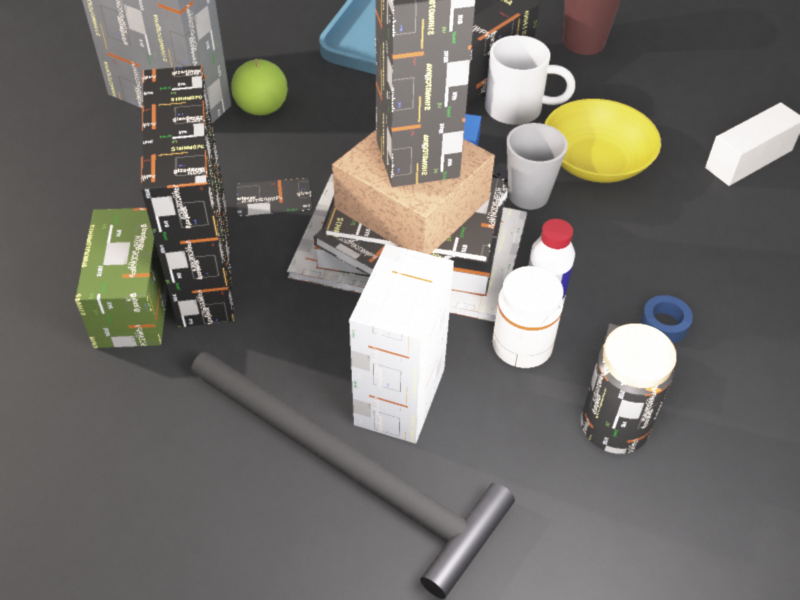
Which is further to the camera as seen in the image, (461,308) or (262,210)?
(262,210)

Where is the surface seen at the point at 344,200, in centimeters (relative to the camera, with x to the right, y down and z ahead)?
(-5.8, -10.3, 98.6)

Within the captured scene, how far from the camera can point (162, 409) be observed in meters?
0.923

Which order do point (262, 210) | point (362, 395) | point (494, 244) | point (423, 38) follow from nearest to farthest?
point (423, 38) → point (362, 395) → point (494, 244) → point (262, 210)

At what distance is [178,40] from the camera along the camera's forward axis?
108.5cm

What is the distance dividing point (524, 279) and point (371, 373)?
18.3cm

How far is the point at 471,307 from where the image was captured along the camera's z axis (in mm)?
996

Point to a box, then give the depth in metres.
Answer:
(122,281), 0.925 metres

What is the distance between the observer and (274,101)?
1174 mm

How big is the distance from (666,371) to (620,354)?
0.041m

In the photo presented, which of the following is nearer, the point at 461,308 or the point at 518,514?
the point at 518,514

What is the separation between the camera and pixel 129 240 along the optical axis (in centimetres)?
95.9

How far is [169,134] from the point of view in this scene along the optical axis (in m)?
0.881

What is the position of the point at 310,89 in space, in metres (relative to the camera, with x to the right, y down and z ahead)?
(-0.117, -0.275, 1.242)

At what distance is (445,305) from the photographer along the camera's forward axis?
0.855 m

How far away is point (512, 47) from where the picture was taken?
3.923ft

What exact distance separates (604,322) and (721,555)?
0.269m

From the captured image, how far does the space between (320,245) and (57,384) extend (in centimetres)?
29.8
